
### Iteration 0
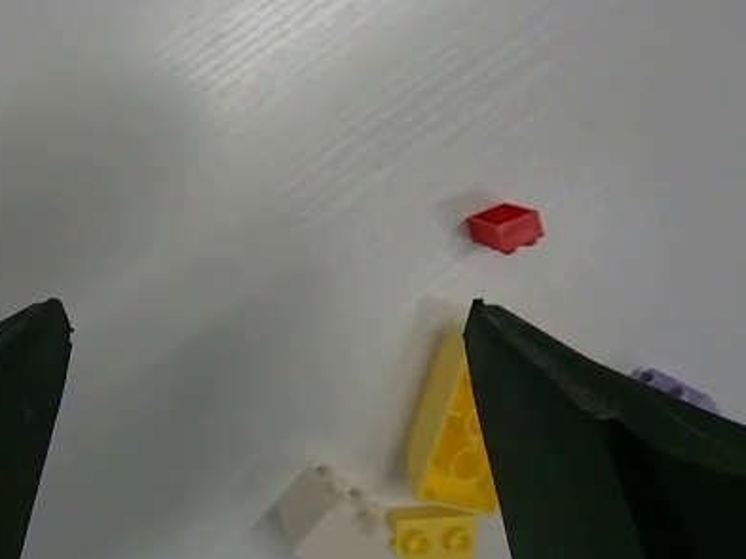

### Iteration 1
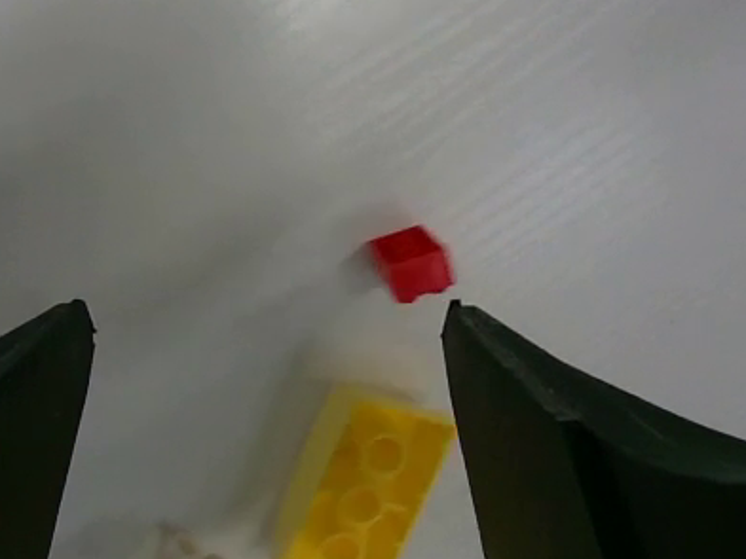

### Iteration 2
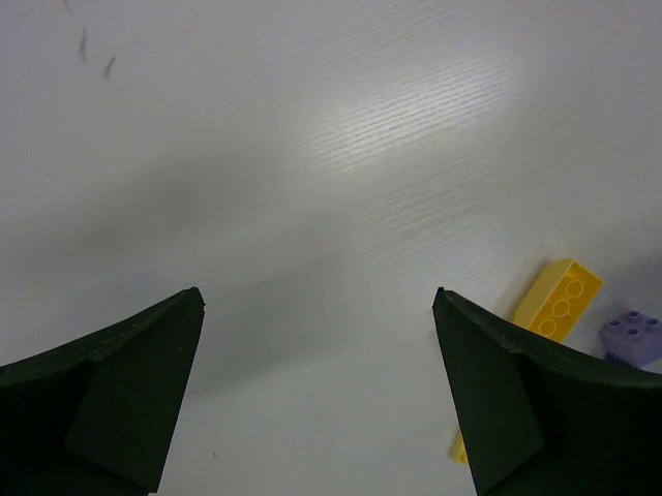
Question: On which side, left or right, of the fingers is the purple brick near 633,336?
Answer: right

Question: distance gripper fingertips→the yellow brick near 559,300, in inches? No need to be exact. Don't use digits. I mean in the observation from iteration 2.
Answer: eight inches

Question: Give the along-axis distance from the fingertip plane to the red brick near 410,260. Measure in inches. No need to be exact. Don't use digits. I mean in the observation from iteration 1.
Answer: one inch

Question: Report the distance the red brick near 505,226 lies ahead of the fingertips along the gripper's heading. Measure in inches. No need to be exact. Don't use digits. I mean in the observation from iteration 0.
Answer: three inches

